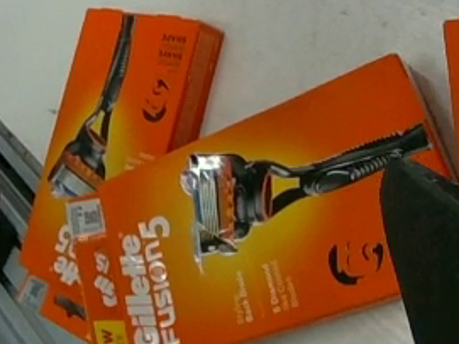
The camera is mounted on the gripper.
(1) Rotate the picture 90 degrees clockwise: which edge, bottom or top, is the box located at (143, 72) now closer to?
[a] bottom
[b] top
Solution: b
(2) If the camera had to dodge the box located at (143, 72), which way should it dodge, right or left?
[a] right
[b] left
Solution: a
